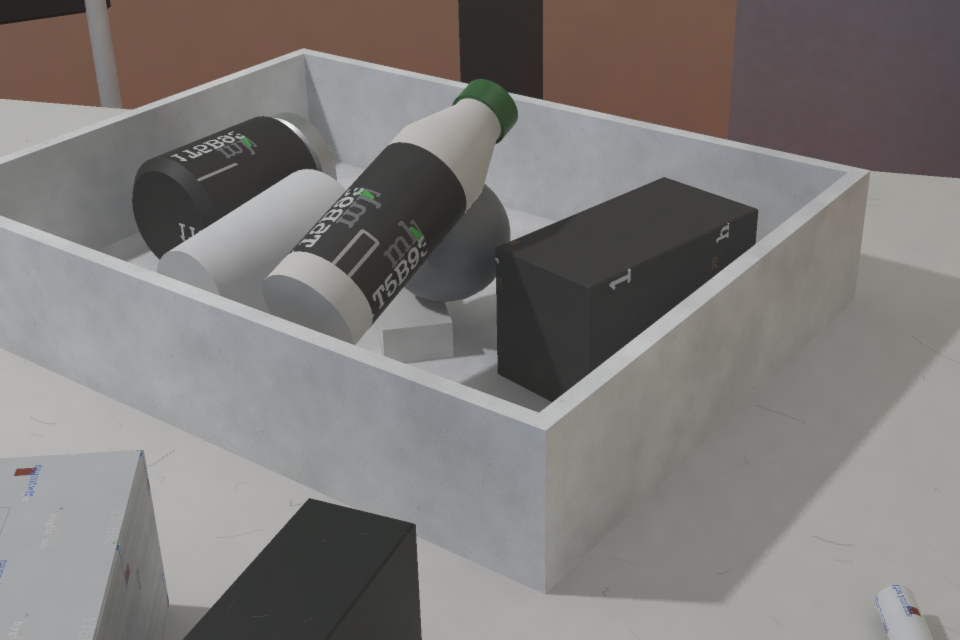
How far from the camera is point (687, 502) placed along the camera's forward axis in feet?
1.863

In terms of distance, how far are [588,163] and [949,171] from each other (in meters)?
1.370

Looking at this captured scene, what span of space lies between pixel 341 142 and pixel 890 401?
427 millimetres

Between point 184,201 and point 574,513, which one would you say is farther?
point 184,201

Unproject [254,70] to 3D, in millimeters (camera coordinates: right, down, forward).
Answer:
(-146, -161, 864)

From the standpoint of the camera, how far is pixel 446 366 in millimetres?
667

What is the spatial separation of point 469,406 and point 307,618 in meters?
0.125

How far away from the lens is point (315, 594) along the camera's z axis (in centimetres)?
41.1

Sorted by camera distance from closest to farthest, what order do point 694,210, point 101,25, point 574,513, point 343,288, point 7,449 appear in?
point 574,513
point 343,288
point 7,449
point 694,210
point 101,25

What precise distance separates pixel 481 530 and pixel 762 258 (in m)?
0.186

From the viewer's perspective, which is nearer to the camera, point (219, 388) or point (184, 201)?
point (219, 388)

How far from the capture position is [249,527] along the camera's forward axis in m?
0.559

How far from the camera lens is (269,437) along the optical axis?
0.586 metres

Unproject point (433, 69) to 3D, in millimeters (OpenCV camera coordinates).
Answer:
(-132, -711, 3801)

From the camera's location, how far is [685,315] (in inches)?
21.94

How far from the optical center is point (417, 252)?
1.942 feet

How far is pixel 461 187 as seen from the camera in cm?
60.9

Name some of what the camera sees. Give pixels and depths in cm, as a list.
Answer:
- bottle (391, 217): 58.3 cm
